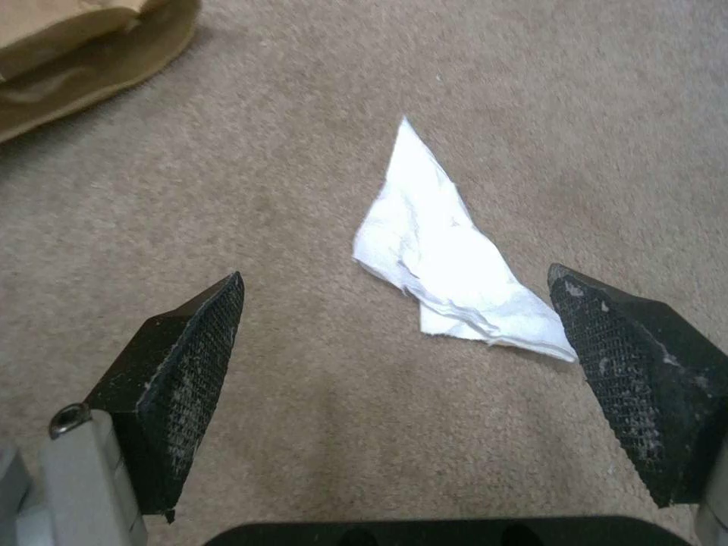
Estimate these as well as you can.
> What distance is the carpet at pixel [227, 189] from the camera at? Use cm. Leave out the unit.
25.5
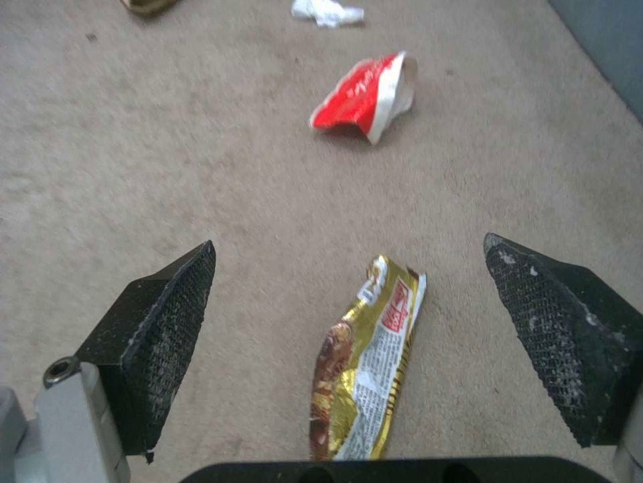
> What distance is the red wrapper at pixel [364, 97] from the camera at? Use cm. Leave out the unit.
40.4
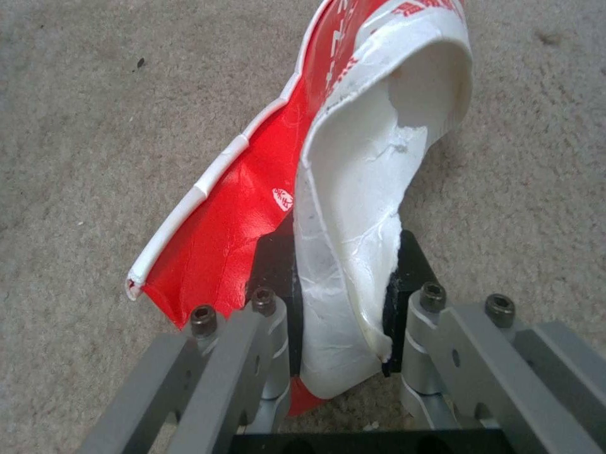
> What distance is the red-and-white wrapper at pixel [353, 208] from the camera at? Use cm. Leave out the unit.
10.2
